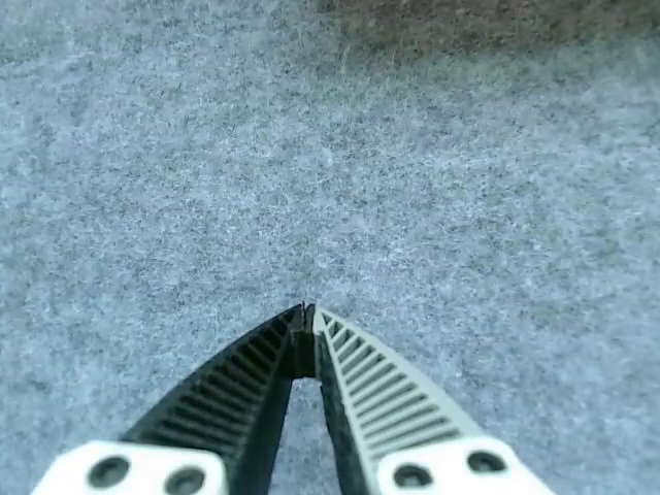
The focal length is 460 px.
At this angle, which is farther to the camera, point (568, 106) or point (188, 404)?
point (568, 106)

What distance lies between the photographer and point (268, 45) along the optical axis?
0.517 feet

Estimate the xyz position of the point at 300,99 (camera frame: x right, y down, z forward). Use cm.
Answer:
(-0.9, -4.9, 15.3)

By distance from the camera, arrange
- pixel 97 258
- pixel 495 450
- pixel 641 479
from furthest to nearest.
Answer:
pixel 97 258
pixel 641 479
pixel 495 450

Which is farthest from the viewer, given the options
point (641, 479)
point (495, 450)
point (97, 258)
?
point (97, 258)

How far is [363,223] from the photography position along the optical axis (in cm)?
14.4

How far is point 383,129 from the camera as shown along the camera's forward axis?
148 mm

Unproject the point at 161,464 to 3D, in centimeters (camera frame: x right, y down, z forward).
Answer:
(-2.6, 3.3, 7.2)

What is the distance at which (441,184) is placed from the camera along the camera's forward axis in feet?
0.469

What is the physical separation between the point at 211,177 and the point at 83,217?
0.045m

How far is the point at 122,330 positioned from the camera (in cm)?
14.8

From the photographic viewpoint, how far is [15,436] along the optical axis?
0.148m

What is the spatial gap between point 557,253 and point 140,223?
0.129 meters

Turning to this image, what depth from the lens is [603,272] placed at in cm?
13.3

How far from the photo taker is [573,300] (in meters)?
0.133

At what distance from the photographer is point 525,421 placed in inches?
5.11

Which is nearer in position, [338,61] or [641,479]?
[641,479]

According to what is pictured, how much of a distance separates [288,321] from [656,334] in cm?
10.2

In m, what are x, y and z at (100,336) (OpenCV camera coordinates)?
(-0.072, 0.028, 0.148)

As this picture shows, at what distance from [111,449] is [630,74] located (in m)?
0.165

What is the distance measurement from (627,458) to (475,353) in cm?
4.7

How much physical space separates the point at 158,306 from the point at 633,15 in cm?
17.4

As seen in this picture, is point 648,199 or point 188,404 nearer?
point 188,404
